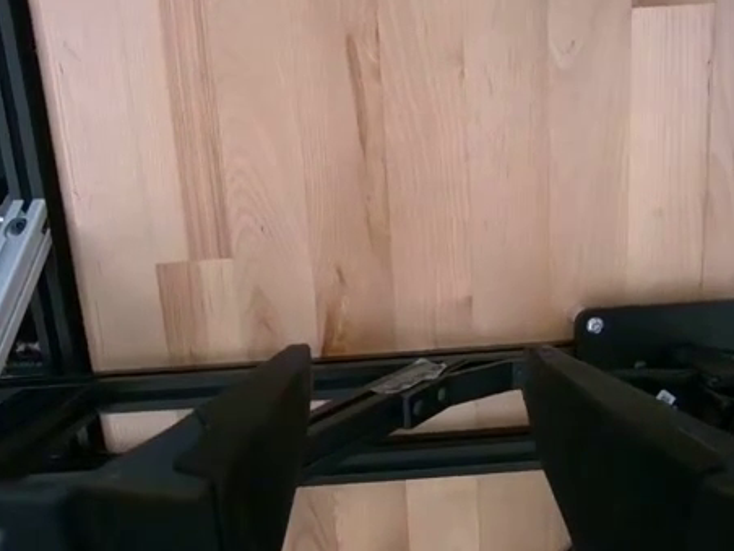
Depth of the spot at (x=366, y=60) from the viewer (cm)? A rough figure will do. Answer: 30
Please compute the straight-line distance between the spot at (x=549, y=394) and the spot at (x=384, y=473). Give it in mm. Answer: 254
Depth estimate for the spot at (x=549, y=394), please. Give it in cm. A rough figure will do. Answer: 10
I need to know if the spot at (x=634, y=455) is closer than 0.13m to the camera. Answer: Yes.
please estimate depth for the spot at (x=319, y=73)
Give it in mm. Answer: 298
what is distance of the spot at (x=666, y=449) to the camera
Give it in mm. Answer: 65
